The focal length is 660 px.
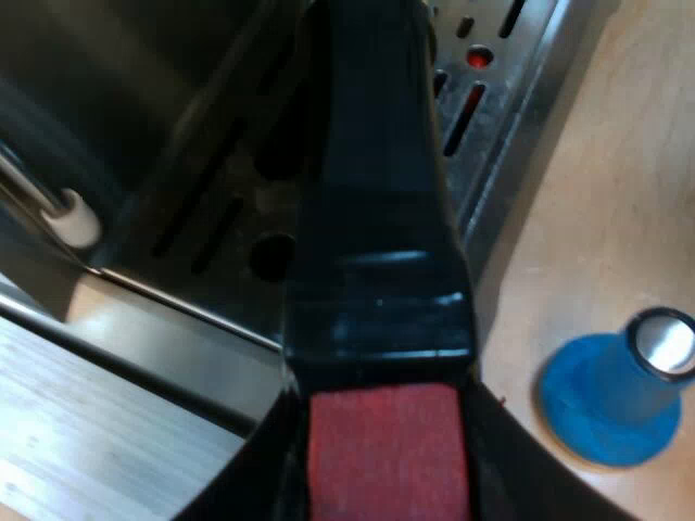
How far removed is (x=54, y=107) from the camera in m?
0.192

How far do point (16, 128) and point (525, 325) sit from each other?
0.196 m

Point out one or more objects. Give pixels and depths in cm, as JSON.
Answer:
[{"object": "holder", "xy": [375, 217], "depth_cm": 9.4}, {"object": "pale wooden tabletop", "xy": [608, 217], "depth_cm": 29.3}, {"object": "blue tamper", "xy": [614, 396], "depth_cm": 21.9}, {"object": "slotted drip tray", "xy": [500, 98], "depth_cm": 25.3}]

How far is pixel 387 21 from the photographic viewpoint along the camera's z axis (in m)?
0.113

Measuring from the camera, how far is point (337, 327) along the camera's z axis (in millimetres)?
86

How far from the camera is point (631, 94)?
0.321 metres

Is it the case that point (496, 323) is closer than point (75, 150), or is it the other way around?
point (75, 150)

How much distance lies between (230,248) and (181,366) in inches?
1.73

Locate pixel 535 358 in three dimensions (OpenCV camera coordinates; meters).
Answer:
(0.073, 0.033, 0.267)

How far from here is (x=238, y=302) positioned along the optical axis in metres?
0.222

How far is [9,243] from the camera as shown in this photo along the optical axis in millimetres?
197

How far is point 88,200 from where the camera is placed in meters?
0.215

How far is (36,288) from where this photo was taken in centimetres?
21.4

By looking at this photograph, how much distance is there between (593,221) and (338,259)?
0.753 feet

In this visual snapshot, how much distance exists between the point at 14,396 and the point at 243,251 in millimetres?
89

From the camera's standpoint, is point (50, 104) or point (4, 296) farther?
point (4, 296)

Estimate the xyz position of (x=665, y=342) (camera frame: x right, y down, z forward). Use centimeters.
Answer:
(9.1, 1.9, 19.7)

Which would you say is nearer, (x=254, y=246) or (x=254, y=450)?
(x=254, y=450)
